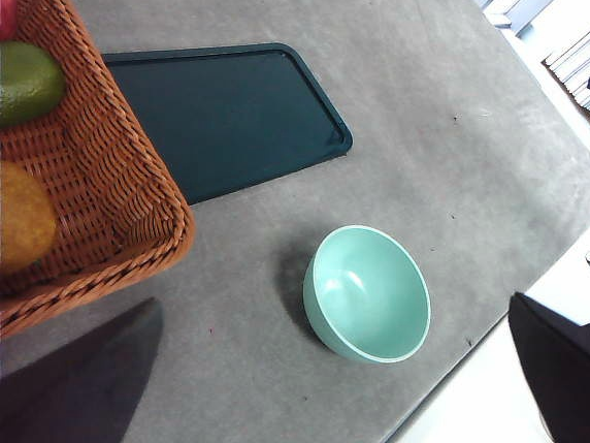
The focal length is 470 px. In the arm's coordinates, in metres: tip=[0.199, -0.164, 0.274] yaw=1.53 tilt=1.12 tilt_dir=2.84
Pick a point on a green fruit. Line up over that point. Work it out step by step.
Green fruit: pixel (31, 75)
Spot straight below the gripper: below the picture
Offset right in the picture ≈ -0.148 m
Offset up in the picture ≈ 0.213 m
Picture right, in the arm's axes = (cos(yaw), sin(yaw)) = (cos(1.53), sin(1.53)) = (0.041, 0.999)
Picture up, in the arm's axes = (-sin(yaw), cos(yaw)) = (-0.999, 0.041)
Move = offset right · picture right + offset up · picture up = -0.148 · (0.041, 0.999) + 0.213 · (-0.999, 0.041) = (-0.219, -0.139) m
Target = tip + move = (0.199, -0.164) + (-0.219, -0.139) = (-0.020, -0.303) m
Distance to move = √((-0.219)² + (-0.139)²) = 0.259 m
Already lined up (within 0.02 m)? 0.259 ≥ 0.02, so no
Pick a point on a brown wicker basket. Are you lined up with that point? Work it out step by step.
Brown wicker basket: pixel (127, 226)
Spot straight below the gripper: below the picture
Offset right in the picture ≈ -0.059 m
Offset up in the picture ≈ 0.146 m
Picture right, in the arm's axes = (cos(yaw), sin(yaw)) = (cos(1.53), sin(1.53)) = (0.041, 0.999)
Picture up, in the arm's axes = (-sin(yaw), cos(yaw)) = (-0.999, 0.041)
Move = offset right · picture right + offset up · picture up = -0.059 · (0.041, 0.999) + 0.146 · (-0.999, 0.041) = (-0.148, -0.053) m
Target = tip + move = (0.199, -0.164) + (-0.148, -0.053) = (0.051, -0.217) m
Distance to move = √((-0.148)² + (-0.053)²) = 0.157 m
Lined up (within 0.02 m)? 0.157 ≥ 0.02, so no
